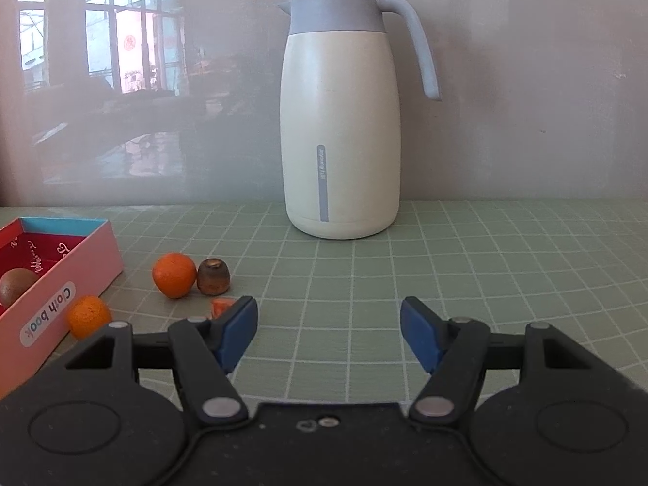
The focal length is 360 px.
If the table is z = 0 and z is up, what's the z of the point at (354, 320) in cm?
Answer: 0.0
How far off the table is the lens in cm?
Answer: 18.2
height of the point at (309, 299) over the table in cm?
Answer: 0.0
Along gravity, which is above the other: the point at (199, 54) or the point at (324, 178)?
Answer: point at (199, 54)
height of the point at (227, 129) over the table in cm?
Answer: 9.2
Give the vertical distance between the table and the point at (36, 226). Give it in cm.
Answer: 4.9
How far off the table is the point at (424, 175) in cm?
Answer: 2.4
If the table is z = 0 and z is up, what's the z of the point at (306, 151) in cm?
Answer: 9.2
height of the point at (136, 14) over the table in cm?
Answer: 28.3
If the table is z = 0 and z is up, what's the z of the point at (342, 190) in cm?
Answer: 5.5
